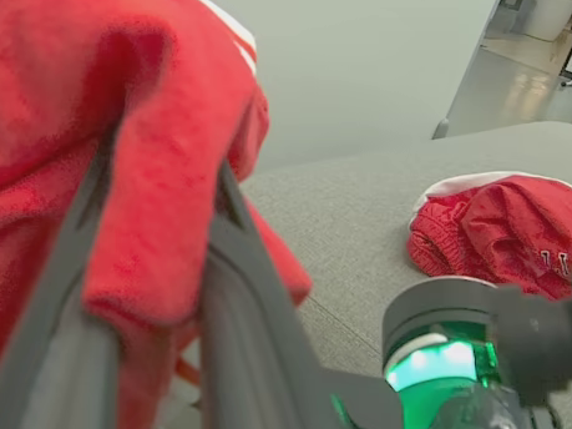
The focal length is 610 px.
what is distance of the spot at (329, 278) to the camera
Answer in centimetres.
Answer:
approx. 55.8 centimetres
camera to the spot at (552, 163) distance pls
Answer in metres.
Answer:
approx. 0.991 metres
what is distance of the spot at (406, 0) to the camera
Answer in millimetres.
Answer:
approx. 1168 millimetres
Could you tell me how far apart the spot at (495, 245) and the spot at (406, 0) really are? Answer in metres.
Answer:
approx. 0.761 metres
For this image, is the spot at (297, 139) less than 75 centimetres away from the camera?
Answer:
no
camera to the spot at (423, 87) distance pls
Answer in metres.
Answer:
approx. 1.392 metres
